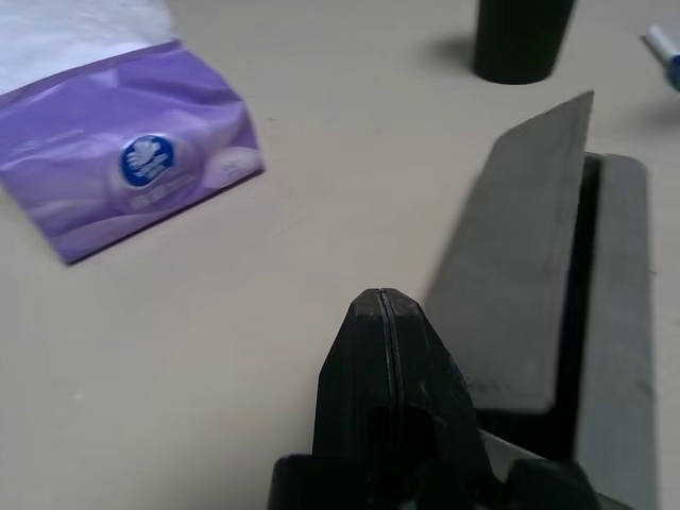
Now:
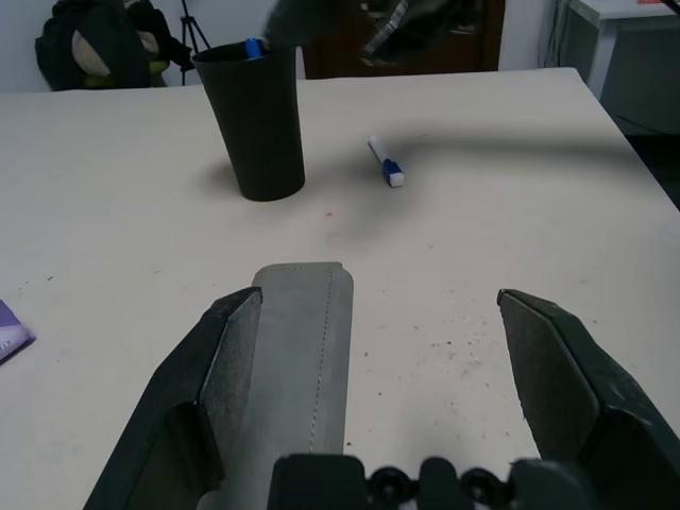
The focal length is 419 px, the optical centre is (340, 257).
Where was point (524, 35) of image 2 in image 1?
out of view
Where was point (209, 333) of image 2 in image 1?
on the gripper
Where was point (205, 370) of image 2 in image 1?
on the gripper
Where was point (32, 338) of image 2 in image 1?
[262, 169]
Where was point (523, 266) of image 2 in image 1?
out of view
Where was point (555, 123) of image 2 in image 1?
out of view
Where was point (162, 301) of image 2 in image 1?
[388, 162]
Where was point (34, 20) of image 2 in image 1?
out of view
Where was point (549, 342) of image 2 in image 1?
on the gripper
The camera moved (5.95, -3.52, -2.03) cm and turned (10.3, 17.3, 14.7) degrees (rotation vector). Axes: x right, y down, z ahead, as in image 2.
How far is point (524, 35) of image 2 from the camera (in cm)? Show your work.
Same point in image 1: out of view, so can't triangulate
Depth by eye ≈ 172.5 cm
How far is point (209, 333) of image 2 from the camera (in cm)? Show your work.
Same point in image 1: it moves with the camera, so can't triangulate
Depth by eye ≈ 8.9 cm
